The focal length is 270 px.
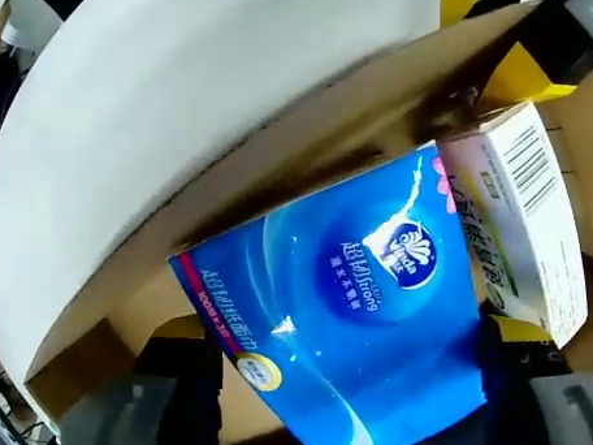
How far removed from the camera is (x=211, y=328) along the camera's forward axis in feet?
0.284

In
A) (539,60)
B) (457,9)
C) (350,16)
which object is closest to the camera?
(539,60)

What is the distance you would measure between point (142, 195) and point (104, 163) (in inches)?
1.48

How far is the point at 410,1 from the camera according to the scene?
11.6cm

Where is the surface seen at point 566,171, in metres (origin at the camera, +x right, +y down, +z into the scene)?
(0.136, -0.023, 0.087)

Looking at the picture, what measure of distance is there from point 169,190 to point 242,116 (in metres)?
0.056

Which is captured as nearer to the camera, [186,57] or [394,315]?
[394,315]

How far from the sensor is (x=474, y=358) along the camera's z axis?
0.083 meters

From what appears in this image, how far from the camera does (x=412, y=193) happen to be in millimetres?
73

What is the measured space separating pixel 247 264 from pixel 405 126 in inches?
4.00

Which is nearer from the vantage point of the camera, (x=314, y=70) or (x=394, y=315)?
(x=394, y=315)

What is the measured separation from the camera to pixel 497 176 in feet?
0.238

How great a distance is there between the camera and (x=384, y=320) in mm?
77

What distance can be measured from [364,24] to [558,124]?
0.117 m

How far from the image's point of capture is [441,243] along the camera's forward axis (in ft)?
0.246

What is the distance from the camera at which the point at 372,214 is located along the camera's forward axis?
0.075 meters

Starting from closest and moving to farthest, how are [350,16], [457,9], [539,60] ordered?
1. [539,60]
2. [457,9]
3. [350,16]

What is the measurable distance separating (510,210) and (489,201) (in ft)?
0.037

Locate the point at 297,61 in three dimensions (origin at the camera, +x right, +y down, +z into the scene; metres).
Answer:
(-0.002, -0.083, 0.126)

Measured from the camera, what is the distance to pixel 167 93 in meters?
0.130

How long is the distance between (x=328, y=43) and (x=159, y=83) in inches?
3.87

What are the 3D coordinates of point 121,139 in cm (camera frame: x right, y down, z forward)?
(-10.7, -4.5, 13.5)

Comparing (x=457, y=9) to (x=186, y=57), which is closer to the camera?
(x=457, y=9)
